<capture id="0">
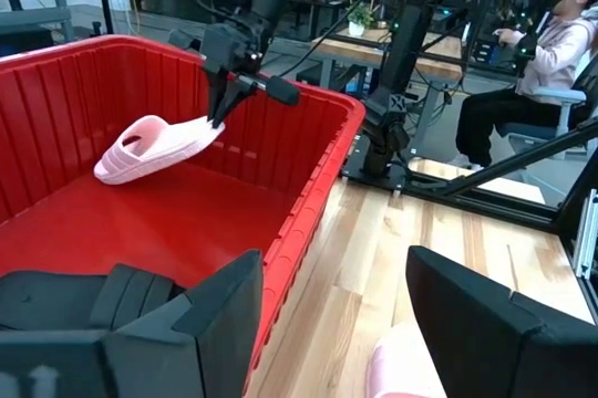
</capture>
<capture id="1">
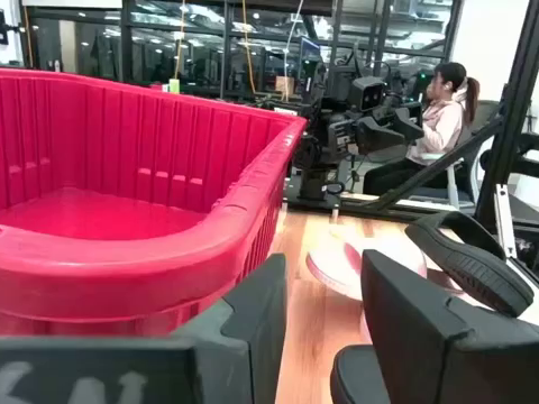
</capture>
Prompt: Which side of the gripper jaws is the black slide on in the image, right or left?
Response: right

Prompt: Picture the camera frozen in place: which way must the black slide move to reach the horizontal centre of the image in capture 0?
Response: right

